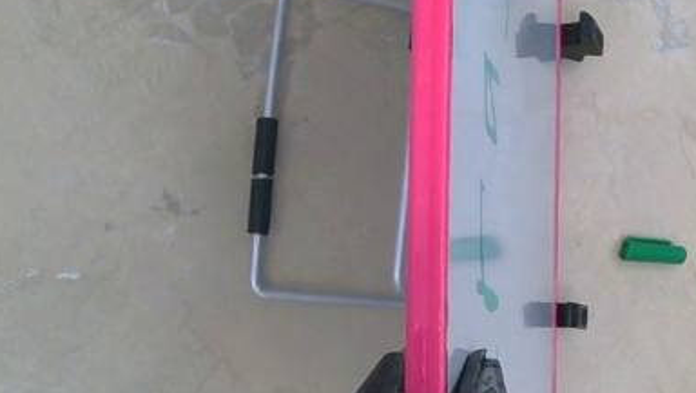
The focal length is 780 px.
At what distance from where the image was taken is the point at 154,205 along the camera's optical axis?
37.0 cm

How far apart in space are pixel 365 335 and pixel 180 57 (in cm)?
15.7

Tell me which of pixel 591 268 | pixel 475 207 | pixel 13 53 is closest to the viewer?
pixel 475 207

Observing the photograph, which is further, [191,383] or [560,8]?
[560,8]

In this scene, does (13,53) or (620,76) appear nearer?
(13,53)

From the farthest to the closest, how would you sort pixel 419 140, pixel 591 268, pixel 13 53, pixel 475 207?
pixel 591 268 → pixel 13 53 → pixel 475 207 → pixel 419 140

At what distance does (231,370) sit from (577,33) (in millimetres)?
245

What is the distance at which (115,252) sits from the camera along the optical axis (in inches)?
14.33

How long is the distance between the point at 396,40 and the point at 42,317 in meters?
0.209

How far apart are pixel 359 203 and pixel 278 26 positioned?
93 millimetres

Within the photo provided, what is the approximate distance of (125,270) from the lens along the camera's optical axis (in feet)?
1.195

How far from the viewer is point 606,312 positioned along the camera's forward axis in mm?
423

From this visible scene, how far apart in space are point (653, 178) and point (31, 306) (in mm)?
328

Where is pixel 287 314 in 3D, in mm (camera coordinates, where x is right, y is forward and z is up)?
(-27, 380, -57)

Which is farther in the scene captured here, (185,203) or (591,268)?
(591,268)

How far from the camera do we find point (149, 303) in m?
0.366

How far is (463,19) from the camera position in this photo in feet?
0.410

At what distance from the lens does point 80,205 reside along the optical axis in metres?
0.363

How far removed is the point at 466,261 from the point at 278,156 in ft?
0.863

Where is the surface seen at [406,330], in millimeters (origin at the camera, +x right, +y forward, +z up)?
(9, 113, -20)

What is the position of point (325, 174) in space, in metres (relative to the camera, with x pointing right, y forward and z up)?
(-0.009, 0.390, 0.010)

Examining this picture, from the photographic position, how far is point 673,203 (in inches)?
17.31

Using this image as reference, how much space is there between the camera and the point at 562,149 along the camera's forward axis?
42.5 centimetres
